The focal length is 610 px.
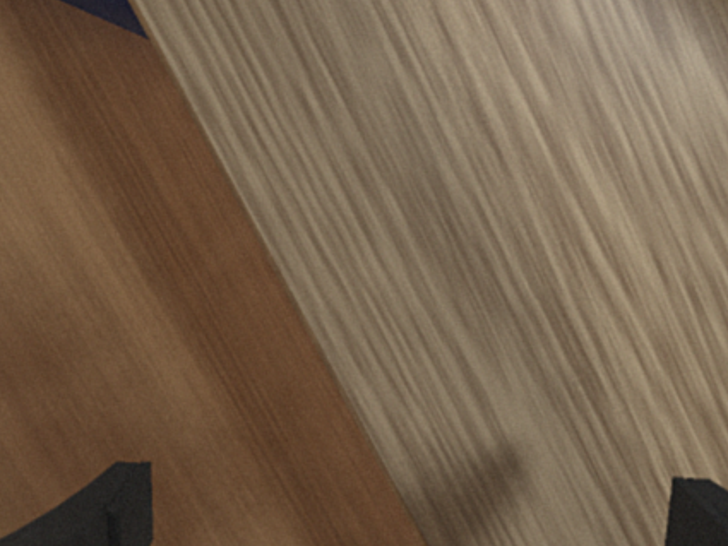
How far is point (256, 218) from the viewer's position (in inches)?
5.72

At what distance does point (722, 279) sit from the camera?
149mm

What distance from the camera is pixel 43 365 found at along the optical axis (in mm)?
192

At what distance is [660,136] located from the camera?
0.463ft

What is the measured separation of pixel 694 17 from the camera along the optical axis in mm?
135

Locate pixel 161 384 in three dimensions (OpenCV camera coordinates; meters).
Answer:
(-0.088, 0.048, 0.259)

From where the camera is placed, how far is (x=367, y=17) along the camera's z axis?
0.135 m

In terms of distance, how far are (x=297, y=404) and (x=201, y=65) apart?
321 mm

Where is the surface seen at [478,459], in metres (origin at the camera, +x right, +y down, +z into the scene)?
(0.029, 0.048, 0.159)

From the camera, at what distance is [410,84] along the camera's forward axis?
5.45 inches

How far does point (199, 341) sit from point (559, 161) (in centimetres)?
22.7

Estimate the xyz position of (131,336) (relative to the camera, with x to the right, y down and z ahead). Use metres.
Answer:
(-0.099, 0.027, 0.252)

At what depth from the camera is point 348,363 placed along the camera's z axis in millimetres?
154

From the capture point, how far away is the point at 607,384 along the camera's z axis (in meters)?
0.155
